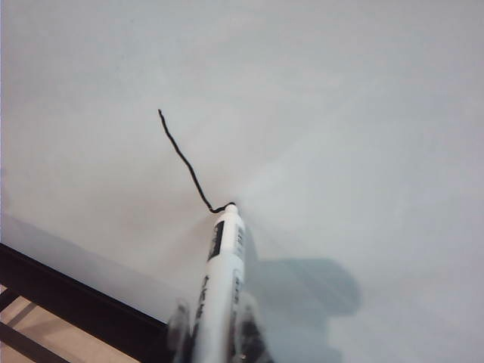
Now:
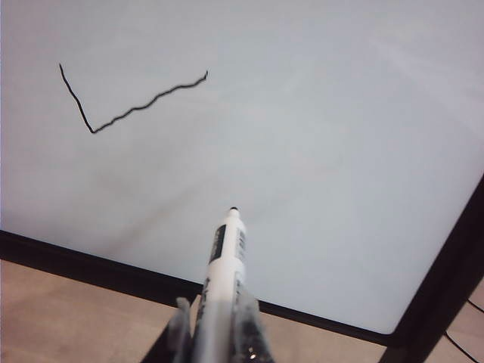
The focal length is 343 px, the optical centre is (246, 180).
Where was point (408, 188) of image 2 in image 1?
out of view
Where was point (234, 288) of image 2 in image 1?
moved
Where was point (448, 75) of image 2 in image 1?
out of view
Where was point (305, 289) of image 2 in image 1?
out of view
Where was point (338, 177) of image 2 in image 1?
out of view
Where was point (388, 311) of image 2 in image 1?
out of view
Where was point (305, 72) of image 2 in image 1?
out of view
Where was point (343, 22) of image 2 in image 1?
out of view
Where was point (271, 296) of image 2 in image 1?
out of view
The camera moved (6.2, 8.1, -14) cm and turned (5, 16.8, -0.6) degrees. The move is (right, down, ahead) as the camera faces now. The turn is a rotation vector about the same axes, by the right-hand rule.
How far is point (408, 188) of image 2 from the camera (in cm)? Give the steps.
Same point in image 1: out of view, so can't triangulate
Depth by eye ≈ 28.3 cm
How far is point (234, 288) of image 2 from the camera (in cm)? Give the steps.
Same point in image 1: it moved, so can't triangulate
Depth by eye ≈ 10.8 cm
